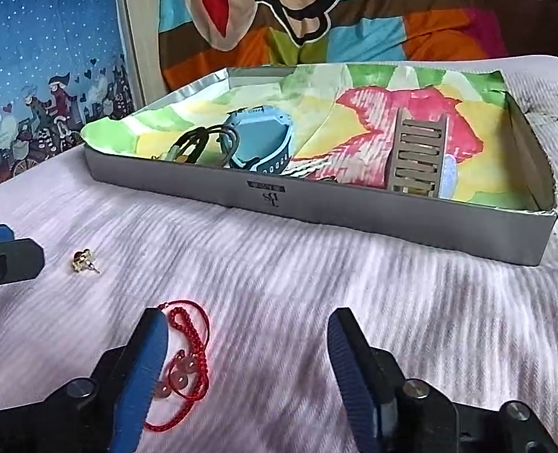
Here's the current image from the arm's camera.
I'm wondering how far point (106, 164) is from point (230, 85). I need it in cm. My estimate is 24.1 cm.
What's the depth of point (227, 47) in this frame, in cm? I'd say 121.5 cm.
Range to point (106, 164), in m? Roughly 0.266 m.
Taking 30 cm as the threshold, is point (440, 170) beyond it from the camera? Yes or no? no
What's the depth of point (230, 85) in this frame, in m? It's 0.452 m away.
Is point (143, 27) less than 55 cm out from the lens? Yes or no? no
